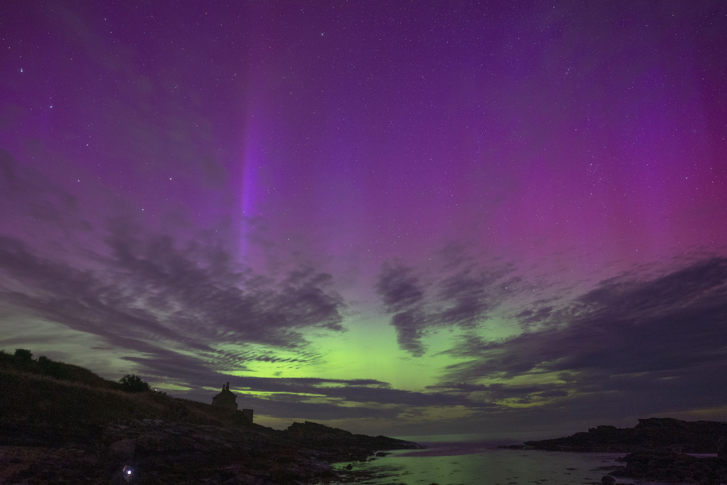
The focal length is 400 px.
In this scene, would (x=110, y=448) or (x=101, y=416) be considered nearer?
(x=110, y=448)

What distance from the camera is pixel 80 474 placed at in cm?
2187

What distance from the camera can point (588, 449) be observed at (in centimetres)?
8207

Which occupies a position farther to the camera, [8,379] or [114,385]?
[114,385]

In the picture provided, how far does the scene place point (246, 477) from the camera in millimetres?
27243

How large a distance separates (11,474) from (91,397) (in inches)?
878

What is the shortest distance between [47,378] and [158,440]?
14.9m

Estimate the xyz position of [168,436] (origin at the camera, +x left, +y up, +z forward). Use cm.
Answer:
(1729, -1679, 3547)

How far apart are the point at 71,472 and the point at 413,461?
52512 mm

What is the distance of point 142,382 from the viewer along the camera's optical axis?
6244cm

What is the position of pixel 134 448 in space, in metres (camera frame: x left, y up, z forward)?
(16.92, -14.89, 29.55)

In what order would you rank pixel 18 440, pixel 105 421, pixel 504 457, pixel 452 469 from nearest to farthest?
pixel 18 440
pixel 105 421
pixel 452 469
pixel 504 457

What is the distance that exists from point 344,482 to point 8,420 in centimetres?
2607

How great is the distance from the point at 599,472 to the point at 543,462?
17.3m

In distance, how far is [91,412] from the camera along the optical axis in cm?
3532

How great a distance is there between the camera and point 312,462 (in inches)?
1812

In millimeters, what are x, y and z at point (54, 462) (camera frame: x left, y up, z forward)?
(17639, -12317, 22808)

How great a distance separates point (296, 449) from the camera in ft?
189

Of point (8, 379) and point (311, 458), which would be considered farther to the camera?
point (311, 458)

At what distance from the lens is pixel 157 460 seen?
3070cm

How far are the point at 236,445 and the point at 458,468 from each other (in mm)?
26632

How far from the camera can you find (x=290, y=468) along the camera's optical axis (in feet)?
121

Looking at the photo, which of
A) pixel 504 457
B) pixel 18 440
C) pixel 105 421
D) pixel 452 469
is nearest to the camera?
pixel 18 440
